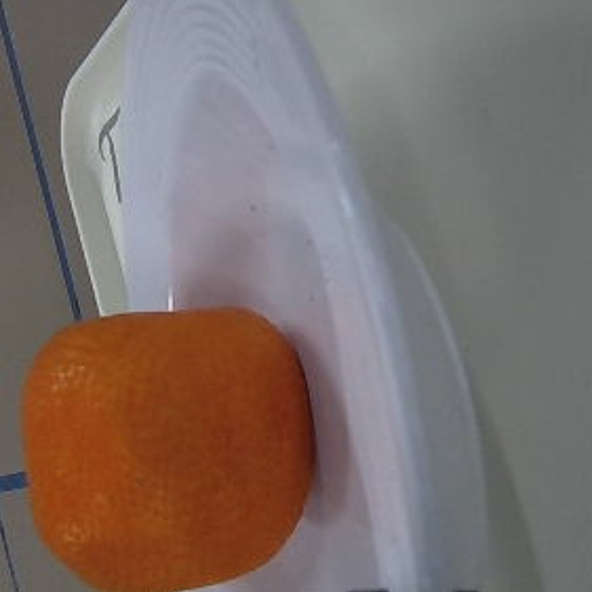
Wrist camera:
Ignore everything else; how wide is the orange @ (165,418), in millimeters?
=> 71mm
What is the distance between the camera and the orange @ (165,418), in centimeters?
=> 22.7cm
